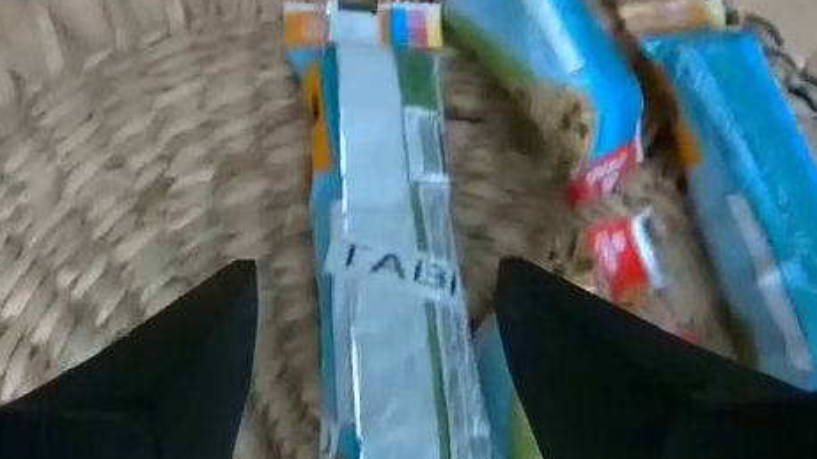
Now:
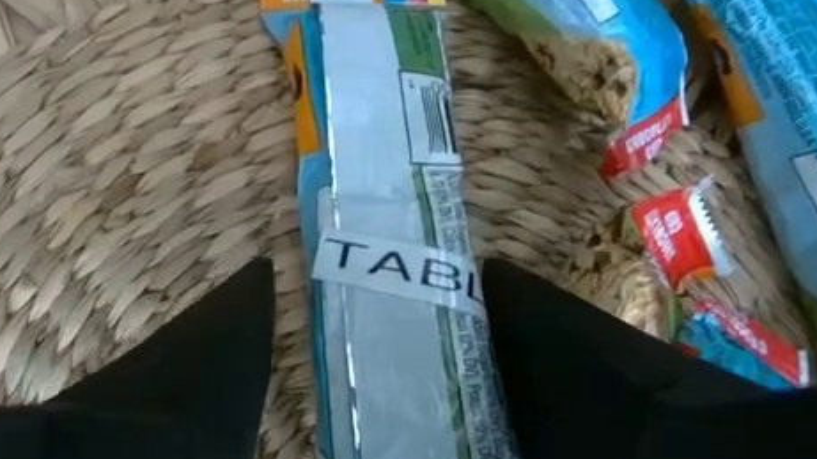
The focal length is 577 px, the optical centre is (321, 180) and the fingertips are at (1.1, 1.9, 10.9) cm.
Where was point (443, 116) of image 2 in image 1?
[437, 143]
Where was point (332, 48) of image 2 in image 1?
[345, 82]
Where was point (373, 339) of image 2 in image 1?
[371, 325]
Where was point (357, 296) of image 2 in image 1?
[359, 290]
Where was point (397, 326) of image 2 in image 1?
[392, 316]
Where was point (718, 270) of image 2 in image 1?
[654, 285]
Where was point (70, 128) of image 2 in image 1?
[113, 136]
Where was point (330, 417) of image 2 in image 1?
[335, 388]
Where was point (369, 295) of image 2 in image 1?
[370, 289]
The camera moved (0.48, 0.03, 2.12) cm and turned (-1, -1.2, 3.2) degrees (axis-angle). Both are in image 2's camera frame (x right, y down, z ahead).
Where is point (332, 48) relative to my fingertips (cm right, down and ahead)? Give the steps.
In image 1: (345, 82)
Lens distortion: small
Corrected for the turn = (345, 82) rotated by (1, 1.2, -3.2) degrees = (351, 70)
Parallax in y = 70 - 48 = 22 px
Pixels from centre = 70 - 180 = -110 px
Depth = (focal length * move down - pixels from centre * move ahead) / parallax = (577 * 0.03 - (-110) * 2.12) / 22 = (17.31 - (-233.2)) / 22 = 250.51 / 22 = 11.4 cm
Right of the camera = (x - centre x) * depth / focal length = (332 - 321) * 11.4 / 577 = 0.2 cm
Down from the camera = (y - centre y) * depth / focal length = (48 - 180) * 11.4 / 577 = -2.6 cm
From the fingertips = (right, down, depth) - fingertips = (0.2, -2.6, 11.4) - (1.1, 1.9, 10.9) = (-0.9, -4.5, 0.5) cm
Would the fingertips close on that exact spot? no
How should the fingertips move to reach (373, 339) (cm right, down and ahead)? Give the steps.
In image 1: (371, 325)
Lens distortion: small
Corrected for the turn = (371, 325) rotated by (1, 1.2, -3.2) degrees = (391, 311)
Parallax in y = 311 - 339 = -28 px
Pixels from centre = 311 - 180 = 131 px
Depth = (focal length * move down - pixels from centre * move ahead) / parallax = (577 * 0.03 - 131 * 2.12) / (-28) = (17.31 - 277.72) / (-28) = -260.41 / (-28) = 9.3 cm
Right of the camera = (x - centre x) * depth / focal length = (373 - 321) * 9.3 / 577 = 0.8 cm
Down from the camera = (y - centre y) * depth / focal length = (339 - 180) * 9.3 / 577 = 2.6 cm
From the fingertips = (right, down, depth) - fingertips = (0.8, 2.6, 9.3) - (1.1, 1.9, 10.9) = (-0.3, 0.7, -1.6) cm
Would the fingertips close on that exact spot? yes
